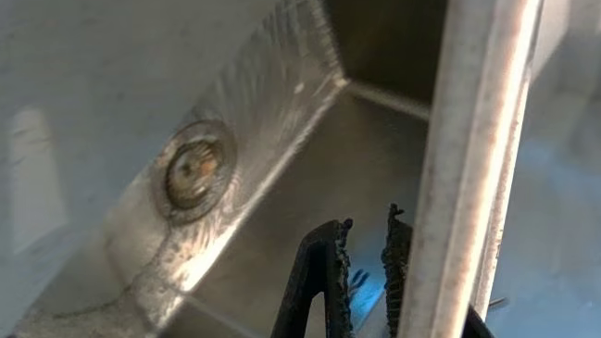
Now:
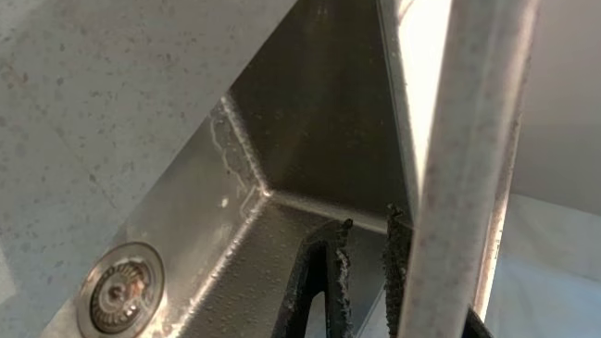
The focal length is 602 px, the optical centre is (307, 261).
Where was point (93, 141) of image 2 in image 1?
out of view
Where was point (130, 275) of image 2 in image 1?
[202, 153]
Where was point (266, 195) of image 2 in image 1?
[341, 84]
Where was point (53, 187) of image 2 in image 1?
[149, 40]
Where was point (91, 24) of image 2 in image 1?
out of view
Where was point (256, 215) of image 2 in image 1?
[329, 103]
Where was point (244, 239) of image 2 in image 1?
[316, 127]
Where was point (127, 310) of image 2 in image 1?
[198, 188]
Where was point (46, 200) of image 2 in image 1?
[143, 53]
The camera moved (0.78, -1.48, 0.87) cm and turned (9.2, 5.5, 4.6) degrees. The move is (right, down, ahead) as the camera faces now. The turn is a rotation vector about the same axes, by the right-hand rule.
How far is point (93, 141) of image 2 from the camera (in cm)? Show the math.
Match in image 1: out of view, so can't triangulate
Depth ≈ 25.0 cm
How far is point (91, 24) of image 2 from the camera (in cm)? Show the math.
Match in image 1: out of view, so can't triangulate
Depth ≈ 23.2 cm
